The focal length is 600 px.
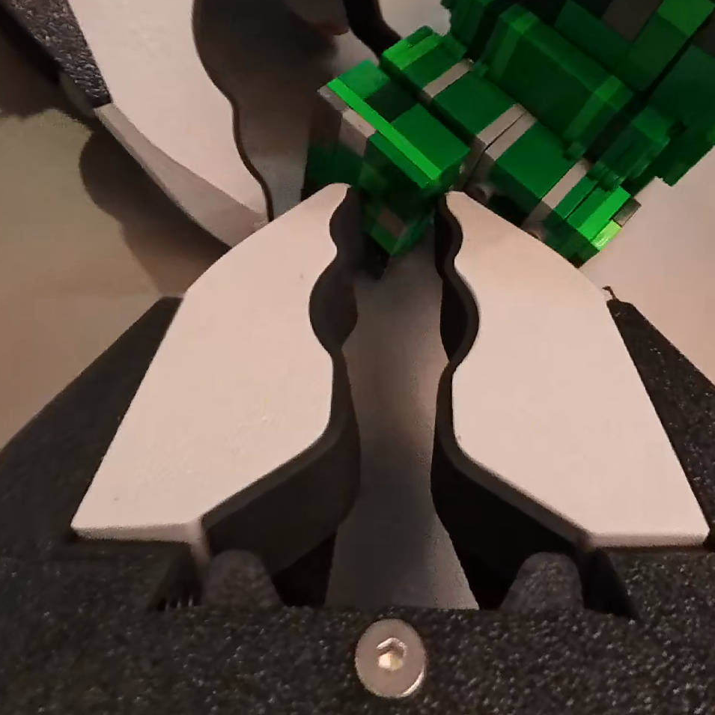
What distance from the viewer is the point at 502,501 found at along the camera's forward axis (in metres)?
0.07

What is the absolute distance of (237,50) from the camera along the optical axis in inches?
7.11

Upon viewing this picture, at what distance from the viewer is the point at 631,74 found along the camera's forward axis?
0.353 feet

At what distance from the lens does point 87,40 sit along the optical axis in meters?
0.12

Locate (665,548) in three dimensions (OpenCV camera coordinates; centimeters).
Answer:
(3.2, 1.8, 6.5)

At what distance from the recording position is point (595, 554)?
65mm

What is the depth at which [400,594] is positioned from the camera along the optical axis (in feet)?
0.49

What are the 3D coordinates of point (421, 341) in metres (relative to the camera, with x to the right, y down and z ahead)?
(0.018, -0.007, 0.165)

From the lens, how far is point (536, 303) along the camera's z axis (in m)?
0.09

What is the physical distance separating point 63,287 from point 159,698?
12.9 centimetres

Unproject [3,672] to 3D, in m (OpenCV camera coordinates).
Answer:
(-0.030, 0.025, 0.060)

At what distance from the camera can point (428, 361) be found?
16.4 centimetres

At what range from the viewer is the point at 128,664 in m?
0.06
